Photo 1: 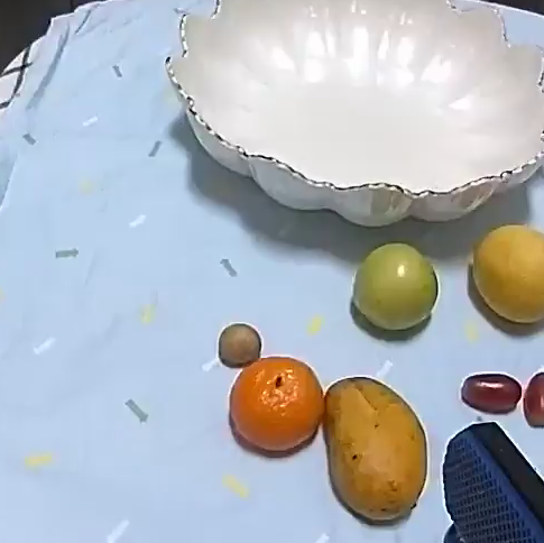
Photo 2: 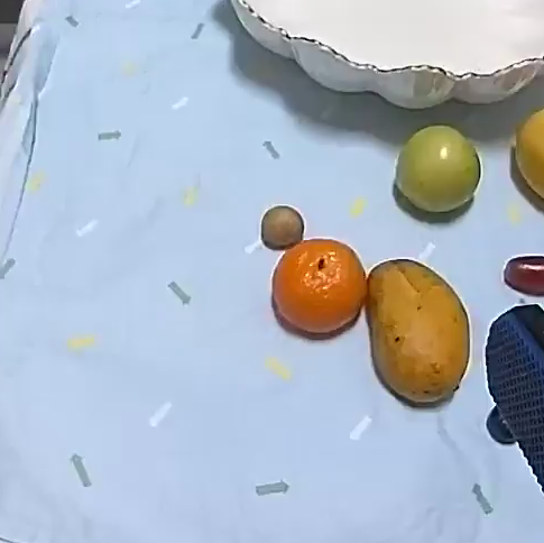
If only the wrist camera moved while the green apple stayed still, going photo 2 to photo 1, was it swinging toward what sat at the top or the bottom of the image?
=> the top
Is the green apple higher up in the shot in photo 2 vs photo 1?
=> yes
